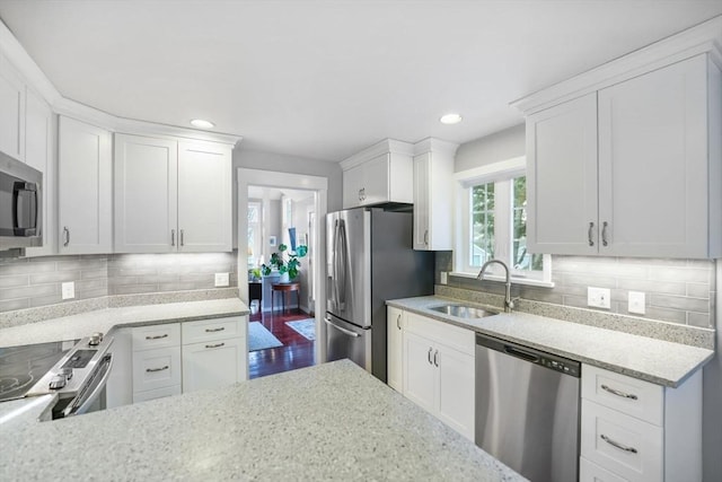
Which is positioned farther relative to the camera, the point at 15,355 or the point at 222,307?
the point at 222,307

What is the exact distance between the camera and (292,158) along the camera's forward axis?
135 inches

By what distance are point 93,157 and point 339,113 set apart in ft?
5.47

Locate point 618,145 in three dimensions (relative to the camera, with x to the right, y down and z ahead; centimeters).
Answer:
(128, -48, 169)

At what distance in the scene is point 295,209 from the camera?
267 inches

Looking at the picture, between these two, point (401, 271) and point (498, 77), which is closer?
point (498, 77)

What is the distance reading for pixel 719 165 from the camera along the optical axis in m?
1.47

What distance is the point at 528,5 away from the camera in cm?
126

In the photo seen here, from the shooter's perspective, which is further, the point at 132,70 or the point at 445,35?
the point at 132,70

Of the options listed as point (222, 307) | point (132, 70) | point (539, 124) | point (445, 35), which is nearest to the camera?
point (445, 35)

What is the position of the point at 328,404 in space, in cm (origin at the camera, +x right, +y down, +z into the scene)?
(-10, 50, 104)

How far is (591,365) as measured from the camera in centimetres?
153

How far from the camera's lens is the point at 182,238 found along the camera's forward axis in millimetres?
2604

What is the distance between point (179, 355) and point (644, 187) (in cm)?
285

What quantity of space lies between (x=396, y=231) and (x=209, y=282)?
5.57ft

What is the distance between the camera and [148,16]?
1310 mm

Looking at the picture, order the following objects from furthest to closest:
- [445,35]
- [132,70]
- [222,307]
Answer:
1. [222,307]
2. [132,70]
3. [445,35]

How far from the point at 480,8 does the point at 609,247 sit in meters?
1.30

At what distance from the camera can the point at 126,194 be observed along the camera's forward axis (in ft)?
7.97

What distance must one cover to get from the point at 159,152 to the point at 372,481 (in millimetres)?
2659

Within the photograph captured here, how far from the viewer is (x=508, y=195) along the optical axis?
8.82ft

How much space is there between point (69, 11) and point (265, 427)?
5.44 feet

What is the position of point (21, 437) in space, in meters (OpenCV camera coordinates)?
(-0.88, 0.51, 0.88)
